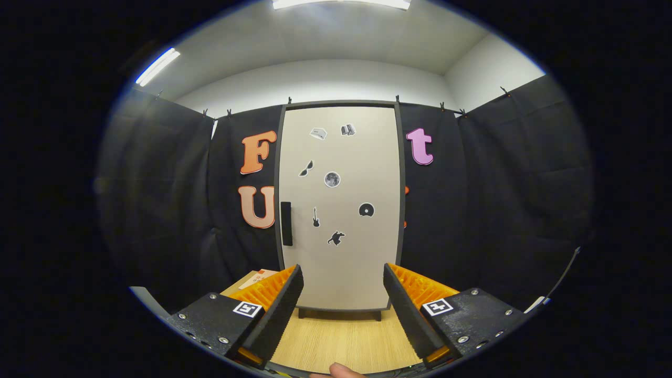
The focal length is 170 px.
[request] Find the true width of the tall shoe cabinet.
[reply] 346 millimeters
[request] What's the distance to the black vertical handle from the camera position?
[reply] 455 millimeters
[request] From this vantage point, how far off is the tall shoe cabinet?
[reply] 443 millimeters
